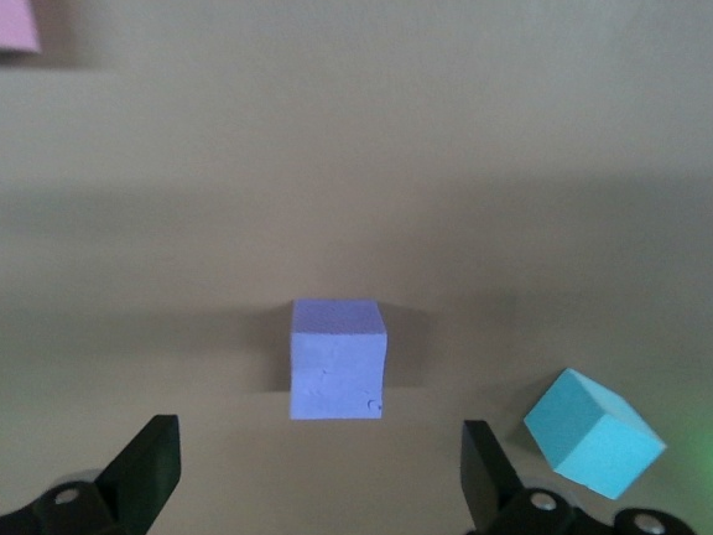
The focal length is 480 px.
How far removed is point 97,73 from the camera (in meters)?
0.283

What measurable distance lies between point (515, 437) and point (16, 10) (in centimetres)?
44.7

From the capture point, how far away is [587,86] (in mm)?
305

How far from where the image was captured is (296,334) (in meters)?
0.285

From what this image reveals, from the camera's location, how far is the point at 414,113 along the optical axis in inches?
11.93

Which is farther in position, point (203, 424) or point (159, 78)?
point (203, 424)

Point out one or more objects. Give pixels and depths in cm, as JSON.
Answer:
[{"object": "light blue cube", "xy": [596, 431], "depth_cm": 33.4}]

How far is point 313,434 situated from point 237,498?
0.091m

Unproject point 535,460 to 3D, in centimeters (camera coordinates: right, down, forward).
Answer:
(15.3, 16.5, 41.1)

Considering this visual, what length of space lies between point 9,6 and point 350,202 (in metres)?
0.215

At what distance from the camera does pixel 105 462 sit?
14.94 inches

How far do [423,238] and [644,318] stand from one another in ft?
0.618

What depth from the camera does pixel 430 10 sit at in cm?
28.3

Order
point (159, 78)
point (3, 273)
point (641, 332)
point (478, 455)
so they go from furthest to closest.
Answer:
point (641, 332)
point (3, 273)
point (159, 78)
point (478, 455)

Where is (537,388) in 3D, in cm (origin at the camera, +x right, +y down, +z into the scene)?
(14.5, 9.7, 38.6)

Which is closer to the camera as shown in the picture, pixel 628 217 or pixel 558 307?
pixel 628 217

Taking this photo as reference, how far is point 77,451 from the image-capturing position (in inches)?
14.74

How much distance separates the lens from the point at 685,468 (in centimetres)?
42.8
